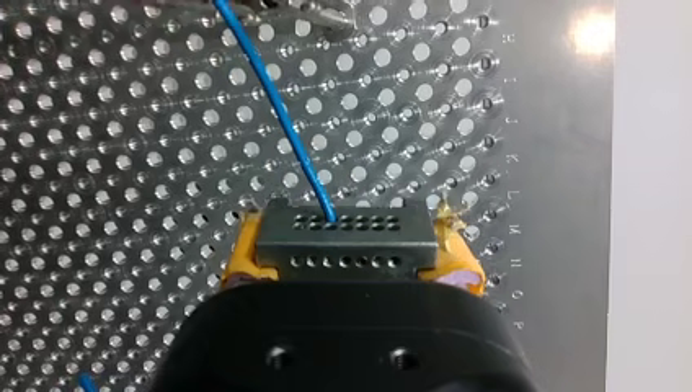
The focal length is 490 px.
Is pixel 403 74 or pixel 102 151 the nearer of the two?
pixel 403 74

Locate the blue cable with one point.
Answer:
(281, 110)

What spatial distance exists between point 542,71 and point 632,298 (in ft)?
0.458

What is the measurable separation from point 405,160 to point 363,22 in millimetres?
77

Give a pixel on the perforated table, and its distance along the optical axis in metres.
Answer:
(123,204), 0.305 metres

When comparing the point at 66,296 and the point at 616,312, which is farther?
the point at 66,296

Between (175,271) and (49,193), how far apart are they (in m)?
0.093

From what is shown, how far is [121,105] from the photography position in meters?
0.286

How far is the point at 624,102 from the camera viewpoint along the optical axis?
24.8 cm

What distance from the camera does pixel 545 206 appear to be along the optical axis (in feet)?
0.880

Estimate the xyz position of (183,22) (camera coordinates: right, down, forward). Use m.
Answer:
(-0.087, -0.098, 0.267)

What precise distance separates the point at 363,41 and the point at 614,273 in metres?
0.189

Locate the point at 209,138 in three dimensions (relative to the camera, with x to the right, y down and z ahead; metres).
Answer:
(-0.078, -0.037, 0.284)

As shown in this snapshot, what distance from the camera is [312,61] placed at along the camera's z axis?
263 mm

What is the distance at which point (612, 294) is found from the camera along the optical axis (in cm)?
27.9

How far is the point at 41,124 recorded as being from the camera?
0.977 feet

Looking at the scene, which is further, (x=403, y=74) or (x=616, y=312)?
(x=616, y=312)

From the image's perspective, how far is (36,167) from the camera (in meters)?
0.308

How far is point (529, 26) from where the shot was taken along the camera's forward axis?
9.57 inches

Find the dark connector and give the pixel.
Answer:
(346,232)
